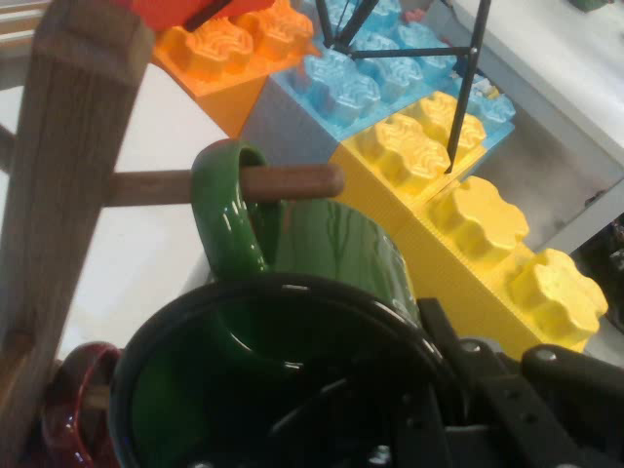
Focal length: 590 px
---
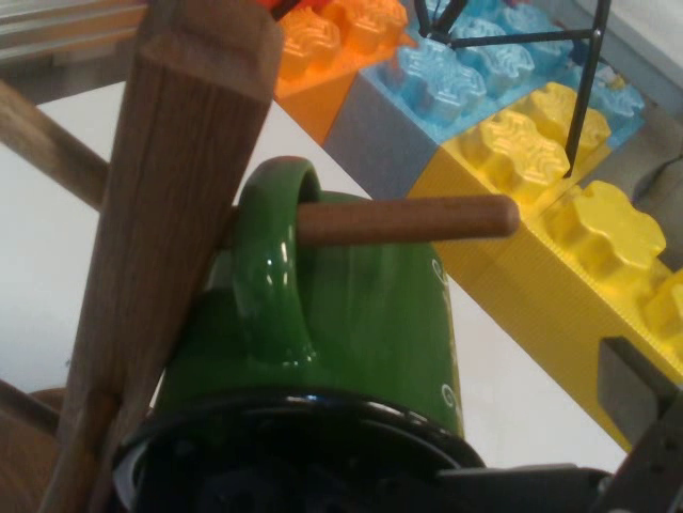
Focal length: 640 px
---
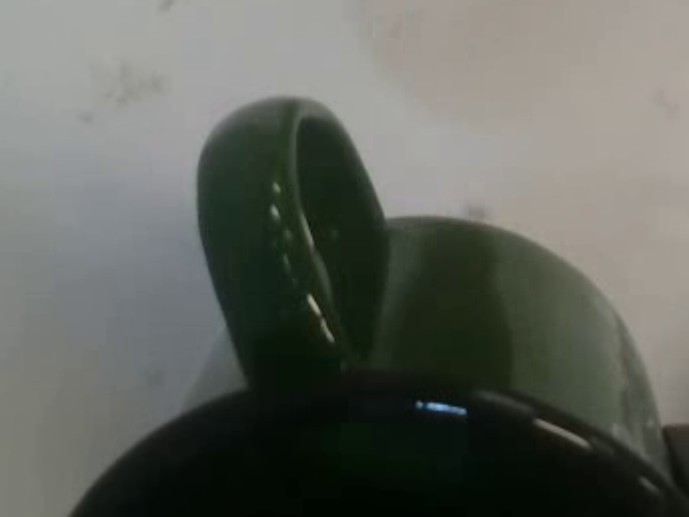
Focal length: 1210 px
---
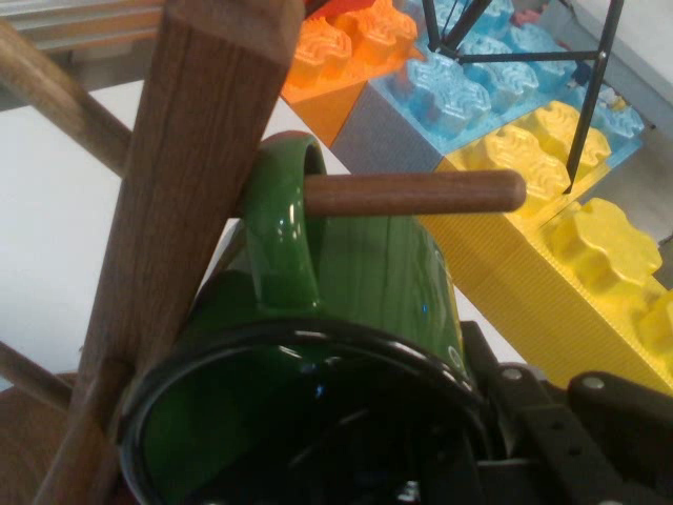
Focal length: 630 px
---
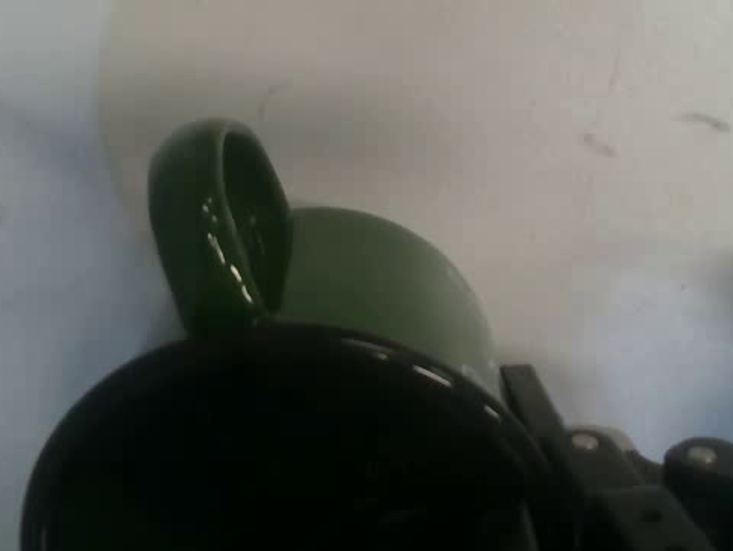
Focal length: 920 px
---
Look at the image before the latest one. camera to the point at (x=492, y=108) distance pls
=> About 1041 mm
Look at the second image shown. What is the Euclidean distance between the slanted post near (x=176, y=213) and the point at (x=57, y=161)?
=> About 25 mm
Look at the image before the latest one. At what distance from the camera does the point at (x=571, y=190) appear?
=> About 973 mm
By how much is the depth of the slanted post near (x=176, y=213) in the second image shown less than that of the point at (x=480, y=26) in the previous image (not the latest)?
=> 1091 mm
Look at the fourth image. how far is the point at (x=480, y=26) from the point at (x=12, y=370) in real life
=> About 1168 mm
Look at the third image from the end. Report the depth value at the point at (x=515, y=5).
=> About 337 mm
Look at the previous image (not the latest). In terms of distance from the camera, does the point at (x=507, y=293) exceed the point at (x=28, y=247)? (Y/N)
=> Y
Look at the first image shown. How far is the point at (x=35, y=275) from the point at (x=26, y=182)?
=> About 35 mm
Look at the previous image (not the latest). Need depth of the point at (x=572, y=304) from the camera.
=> About 839 mm
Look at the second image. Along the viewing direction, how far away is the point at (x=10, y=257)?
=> About 405 mm
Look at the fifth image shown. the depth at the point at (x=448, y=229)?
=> About 224 mm
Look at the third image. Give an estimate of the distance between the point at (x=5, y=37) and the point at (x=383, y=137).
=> About 115 mm
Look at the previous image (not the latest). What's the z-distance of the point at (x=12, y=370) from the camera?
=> About 205 mm
